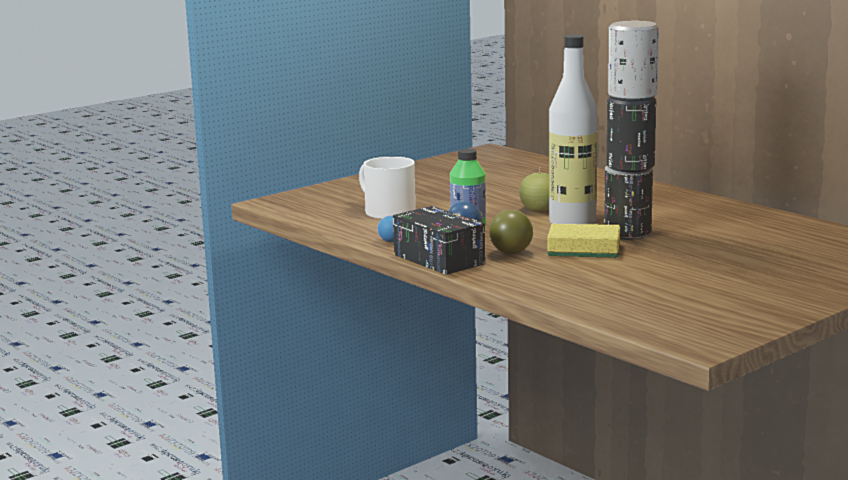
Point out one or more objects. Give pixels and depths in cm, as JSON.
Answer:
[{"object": "sponge", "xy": [584, 240], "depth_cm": 207.6}, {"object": "can", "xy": [631, 134], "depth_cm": 209.8}]

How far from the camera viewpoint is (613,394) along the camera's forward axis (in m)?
2.76

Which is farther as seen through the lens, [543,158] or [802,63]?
[543,158]

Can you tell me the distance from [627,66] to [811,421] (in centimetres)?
75.5

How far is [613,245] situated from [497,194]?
40.1 centimetres

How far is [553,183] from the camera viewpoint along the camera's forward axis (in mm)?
2231

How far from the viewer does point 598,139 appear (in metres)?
2.65

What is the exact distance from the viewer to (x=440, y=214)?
6.868 ft

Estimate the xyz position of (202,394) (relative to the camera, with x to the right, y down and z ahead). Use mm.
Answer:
(-530, 370, 3332)

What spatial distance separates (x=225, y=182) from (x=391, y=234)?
1.484 ft

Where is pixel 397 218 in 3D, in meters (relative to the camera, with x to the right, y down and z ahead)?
(-0.040, -0.032, 2.091)

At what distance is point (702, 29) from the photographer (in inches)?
94.54

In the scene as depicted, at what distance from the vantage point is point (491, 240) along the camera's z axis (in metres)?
2.10

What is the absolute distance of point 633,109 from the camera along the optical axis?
208.6cm

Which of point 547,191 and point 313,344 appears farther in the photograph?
point 313,344

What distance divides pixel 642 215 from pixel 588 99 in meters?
0.20

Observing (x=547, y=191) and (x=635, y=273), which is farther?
(x=547, y=191)

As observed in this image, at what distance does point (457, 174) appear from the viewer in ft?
7.27
